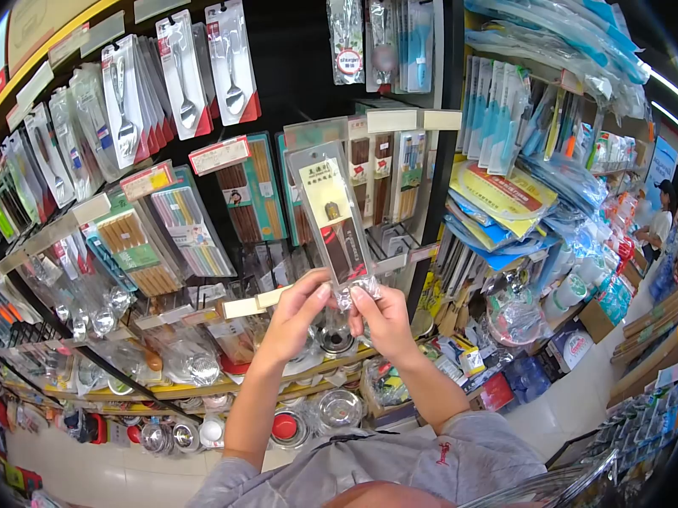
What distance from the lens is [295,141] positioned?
0.473 meters

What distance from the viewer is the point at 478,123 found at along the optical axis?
51.8cm

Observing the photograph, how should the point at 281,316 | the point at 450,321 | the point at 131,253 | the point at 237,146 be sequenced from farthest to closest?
the point at 450,321 → the point at 131,253 → the point at 237,146 → the point at 281,316

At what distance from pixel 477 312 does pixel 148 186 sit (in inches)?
54.49

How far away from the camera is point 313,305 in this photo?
0.292 m

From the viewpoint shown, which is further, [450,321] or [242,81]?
[450,321]

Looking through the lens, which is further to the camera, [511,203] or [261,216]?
[261,216]

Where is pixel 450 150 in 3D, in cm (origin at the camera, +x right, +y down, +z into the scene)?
(23.9, -22.0, 48.6)

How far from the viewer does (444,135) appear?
47.5 centimetres

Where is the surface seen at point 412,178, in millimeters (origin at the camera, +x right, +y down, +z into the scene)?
(177, -180, 589)

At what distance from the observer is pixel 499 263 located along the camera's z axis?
1.660 ft

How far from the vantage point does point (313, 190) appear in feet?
0.877

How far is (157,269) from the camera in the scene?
486mm

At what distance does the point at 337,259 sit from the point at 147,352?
3.046 feet

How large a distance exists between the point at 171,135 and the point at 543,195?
82.6 centimetres

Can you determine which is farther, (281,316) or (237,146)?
(237,146)

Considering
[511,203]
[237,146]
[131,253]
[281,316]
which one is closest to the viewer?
[281,316]

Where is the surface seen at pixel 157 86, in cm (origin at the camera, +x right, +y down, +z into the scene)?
(-29.9, -28.2, 28.7)

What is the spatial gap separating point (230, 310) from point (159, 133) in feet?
1.299

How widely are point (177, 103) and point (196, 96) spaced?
0.036 metres

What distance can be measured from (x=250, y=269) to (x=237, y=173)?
345mm

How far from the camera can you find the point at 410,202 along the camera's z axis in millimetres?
656

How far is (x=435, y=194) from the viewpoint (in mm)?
573
